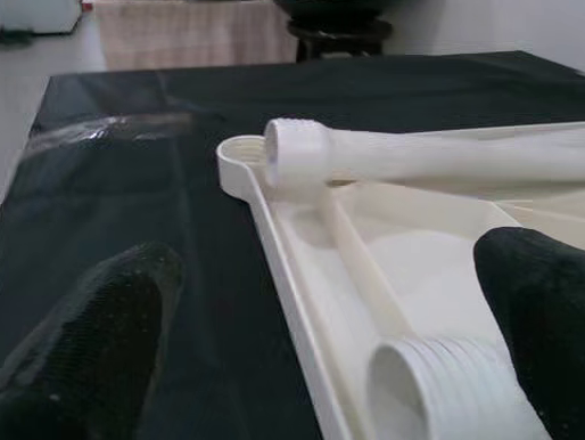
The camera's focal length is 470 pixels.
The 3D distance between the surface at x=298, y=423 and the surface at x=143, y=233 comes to 199 millimetres.
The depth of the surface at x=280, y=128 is 329 millimetres.
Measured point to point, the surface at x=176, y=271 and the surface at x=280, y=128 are 242 millimetres apart.
